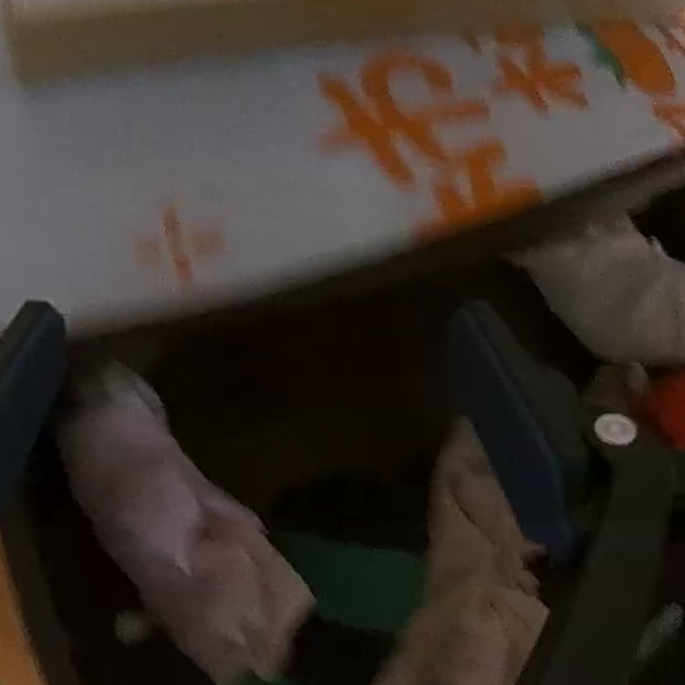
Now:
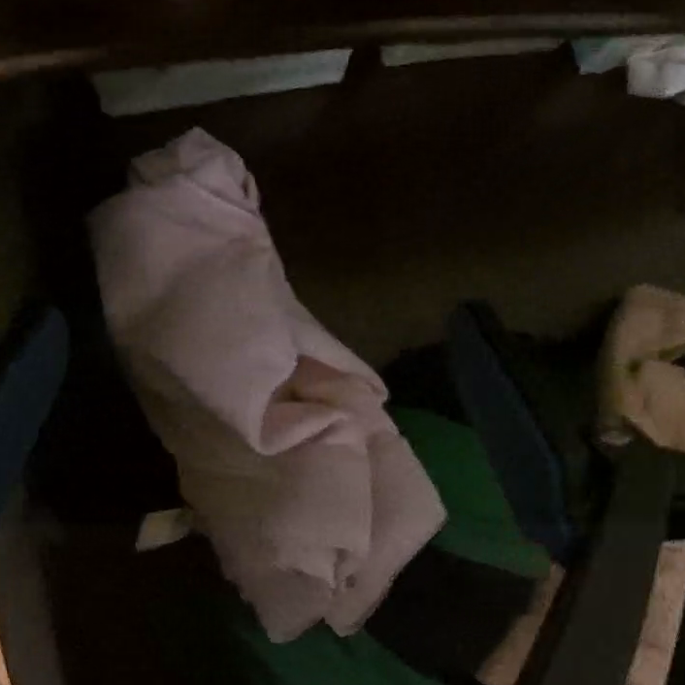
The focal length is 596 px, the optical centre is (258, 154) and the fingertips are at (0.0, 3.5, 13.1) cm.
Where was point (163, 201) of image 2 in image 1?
[100, 419]
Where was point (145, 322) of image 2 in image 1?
[108, 504]
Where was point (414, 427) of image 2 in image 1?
[291, 544]
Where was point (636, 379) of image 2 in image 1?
[456, 493]
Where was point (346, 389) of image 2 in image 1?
[239, 531]
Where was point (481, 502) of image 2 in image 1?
[348, 585]
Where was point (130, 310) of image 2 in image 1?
[89, 492]
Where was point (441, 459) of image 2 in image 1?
[315, 562]
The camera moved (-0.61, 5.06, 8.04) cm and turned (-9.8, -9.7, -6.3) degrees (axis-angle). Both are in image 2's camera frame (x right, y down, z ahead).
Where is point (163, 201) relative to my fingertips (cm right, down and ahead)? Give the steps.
Same point in image 1: (100, 419)
Lens distortion: too large to triangulate
Depth ≈ 14.5 cm
Right of the camera = (x − centre x) × depth ÷ focal length = (163 − 258) × 14.5 ÷ 596 = -2.3 cm
Down from the camera = (y − centre y) × depth ÷ focal length = (201 − 154) × 14.5 ÷ 596 = 1.1 cm
From the fingertips = (right, down, depth) − fingertips = (-2.3, 1.1, 14.5) − (0.0, 3.5, 13.1) = (-2.3, -2.4, 1.4) cm
Would closing now pinch that exact spot? no
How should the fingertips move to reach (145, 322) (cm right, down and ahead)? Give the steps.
Same point in image 1: (108, 504)
Lens distortion: too large to triangulate
Depth ≈ 13.9 cm
Right of the camera ≈ -2.7 cm
Down from the camera ≈ 4.1 cm
From the fingertips = (right, down, depth) − fingertips = (-2.7, 4.1, 13.9) − (0.0, 3.5, 13.1) = (-2.7, 0.6, 0.8) cm
Would closing now pinch that exact spot? maybe
